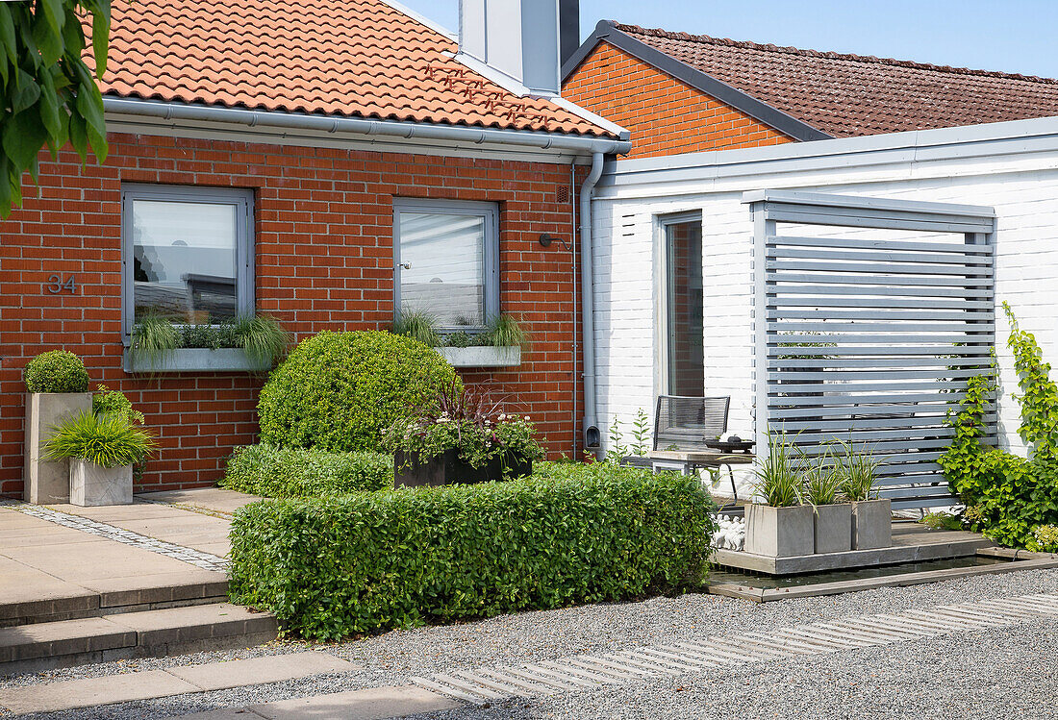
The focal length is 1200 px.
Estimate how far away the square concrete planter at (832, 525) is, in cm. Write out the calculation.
Endpoints: (833, 503), (833, 552)
Real size ≈ 30.4 cm
Apparent size = 552 - 503 = 49 px
Distance from the camera = focal length × real size / apparent size = 1200 × 30.4 / 49 = 744.5 cm
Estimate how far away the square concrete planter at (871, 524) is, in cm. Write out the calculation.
Endpoints: (871, 500), (871, 548)
Real size ≈ 31.1 cm
Apparent size = 548 - 500 = 48 px
Distance from the camera = focal length × real size / apparent size = 1200 × 31.1 / 48 = 777.5 cm
